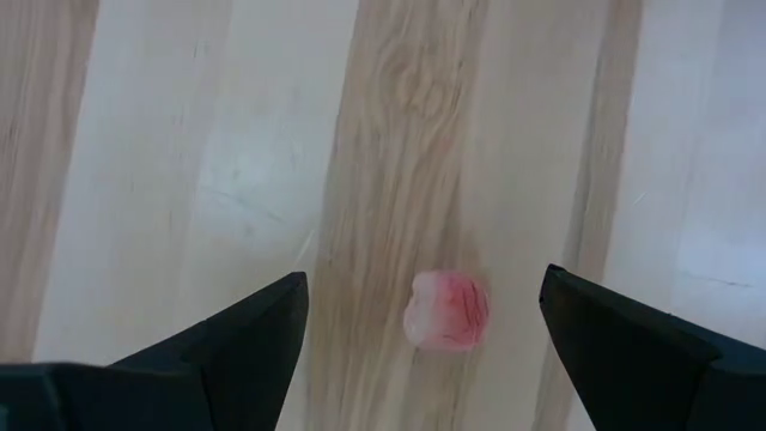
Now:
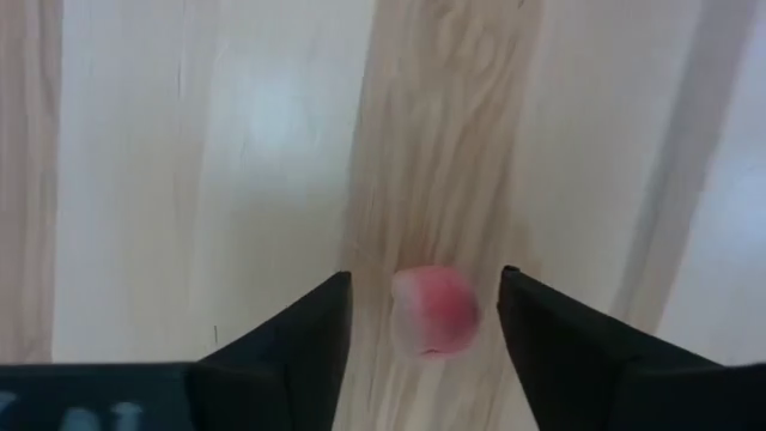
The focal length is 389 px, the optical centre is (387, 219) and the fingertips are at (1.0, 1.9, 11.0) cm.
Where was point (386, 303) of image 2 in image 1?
[355, 309]
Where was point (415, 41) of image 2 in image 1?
[379, 91]
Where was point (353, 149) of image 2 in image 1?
[328, 172]
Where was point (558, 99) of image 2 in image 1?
[494, 138]
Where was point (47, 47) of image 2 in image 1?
[72, 79]
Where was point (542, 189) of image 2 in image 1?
[487, 210]
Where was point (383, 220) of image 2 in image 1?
[353, 233]
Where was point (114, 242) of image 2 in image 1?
[107, 250]
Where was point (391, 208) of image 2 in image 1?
[361, 222]
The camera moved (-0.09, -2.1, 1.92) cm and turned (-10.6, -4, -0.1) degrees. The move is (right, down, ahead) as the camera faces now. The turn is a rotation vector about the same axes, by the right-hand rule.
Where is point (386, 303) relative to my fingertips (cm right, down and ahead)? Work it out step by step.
In image 1: (355, 309)
Lens distortion: small
Without the rotation = (355, 309) rotated by (10.6, 4, 0.1) degrees = (383, 235)
Parallax in y = 235 - 303 = -68 px
Pixels from centre = 235 - 219 = 16 px
Depth = (focal length × move down - pixels from centre × move ahead) / parallax = (389 × (-2.1) - 16 × 1.92) / (-68) = (-816.9 - 30.72) / (-68) = -847.62 / (-68) = 12.5 cm
Right of the camera = (x - centre x) × depth / focal length = (386 - 387) × 12.5 / 389 = 0.0 cm
Down from the camera = (y - centre y) × depth / focal length = (303 - 219) × 12.5 / 389 = 2.7 cm
Offset = (right, down, depth) - fingertips = (0.0, 2.7, 12.5) - (1.0, 1.9, 11.0) = (-1.0, 0.8, 1.5) cm
Between the fingers? maybe
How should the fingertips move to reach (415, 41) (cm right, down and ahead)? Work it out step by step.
In image 1: (379, 91)
Lens distortion: small
Without the rotation = (379, 91) rotated by (10.6, 4, 0.1) degrees = (407, 5)
Parallax in y = 5 - 41 = -36 px
Pixels from centre = 5 - 219 = -214 px
Depth = (focal length × move down - pixels from centre × move ahead) / parallax = (389 × (-2.1) - (-214) × 1.92) / (-36) = (-816.9 - (-410.88)) / (-36) = -406.02 / (-36) = 11.3 cm
Right of the camera = (x - centre x) × depth / focal length = (415 - 387) × 11.3 / 389 = 0.8 cm
Down from the camera = (y - centre y) × depth / focal length = (41 - 219) × 11.3 / 389 = -5.2 cm
Offset = (right, down, depth) - fingertips = (0.8, -5.2, 11.3) - (1.0, 1.9, 11.0) = (-0.2, -7.1, 0.3) cm
Between the fingers? no
